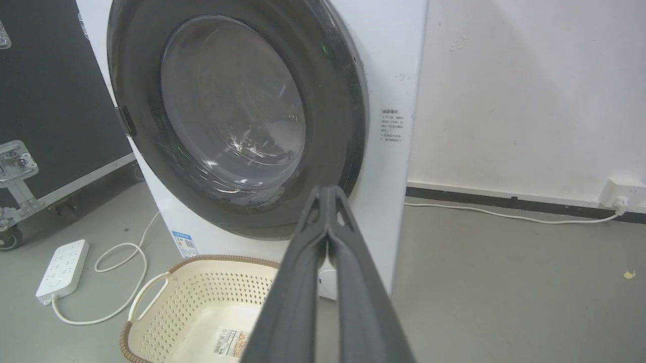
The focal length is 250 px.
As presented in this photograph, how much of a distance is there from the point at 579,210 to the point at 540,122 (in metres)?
0.36

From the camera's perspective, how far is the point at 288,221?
47.0 cm

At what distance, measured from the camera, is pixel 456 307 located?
0.63 meters

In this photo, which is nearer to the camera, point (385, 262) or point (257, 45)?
point (257, 45)

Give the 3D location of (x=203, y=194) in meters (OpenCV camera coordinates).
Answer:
(-0.266, -0.008, 0.536)

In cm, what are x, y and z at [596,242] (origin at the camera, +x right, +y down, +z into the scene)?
(86.5, 14.2, 75.6)

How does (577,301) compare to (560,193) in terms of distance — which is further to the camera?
(560,193)

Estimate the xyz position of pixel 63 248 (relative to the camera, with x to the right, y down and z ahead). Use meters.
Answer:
(-0.946, 0.183, 0.844)

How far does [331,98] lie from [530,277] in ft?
2.48

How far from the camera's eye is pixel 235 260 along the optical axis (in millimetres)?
605

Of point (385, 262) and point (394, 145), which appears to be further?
point (385, 262)

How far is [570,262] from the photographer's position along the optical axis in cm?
70.5

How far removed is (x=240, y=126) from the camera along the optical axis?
50.4 cm

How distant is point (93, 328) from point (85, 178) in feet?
2.27

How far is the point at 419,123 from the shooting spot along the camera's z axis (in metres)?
0.88

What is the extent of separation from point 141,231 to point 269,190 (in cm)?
77.1

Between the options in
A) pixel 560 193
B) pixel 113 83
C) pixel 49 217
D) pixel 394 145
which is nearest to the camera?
pixel 394 145

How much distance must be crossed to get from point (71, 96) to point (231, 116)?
92.6cm

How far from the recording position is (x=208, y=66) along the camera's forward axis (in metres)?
0.45

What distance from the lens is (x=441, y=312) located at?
24.57 inches

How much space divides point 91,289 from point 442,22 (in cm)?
133.2

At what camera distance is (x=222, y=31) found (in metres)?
0.40

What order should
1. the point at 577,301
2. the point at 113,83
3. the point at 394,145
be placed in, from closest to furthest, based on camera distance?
1. the point at 394,145
2. the point at 113,83
3. the point at 577,301
